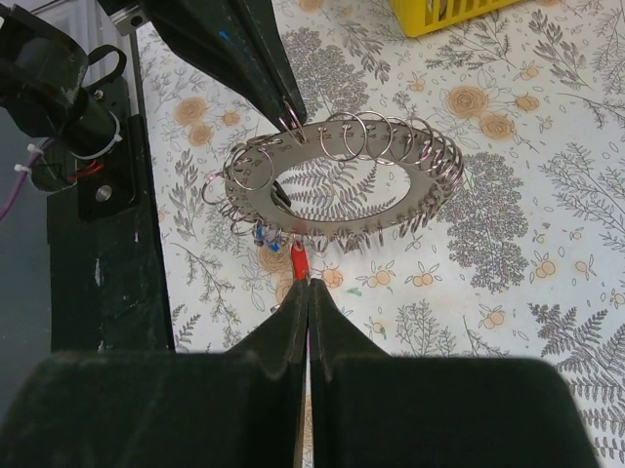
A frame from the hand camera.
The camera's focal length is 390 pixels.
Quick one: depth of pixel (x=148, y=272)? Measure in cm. I'd estimate 38.2 cm.
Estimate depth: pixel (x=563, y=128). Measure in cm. Approximately 34.8 cm.
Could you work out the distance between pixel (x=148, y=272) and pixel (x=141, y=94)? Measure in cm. Straight line: 24.0 cm.
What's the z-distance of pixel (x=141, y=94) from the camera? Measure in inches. I'd say 18.7 in.
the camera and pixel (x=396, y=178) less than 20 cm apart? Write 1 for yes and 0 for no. 0
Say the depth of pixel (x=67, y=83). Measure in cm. 35.0 cm from the camera.
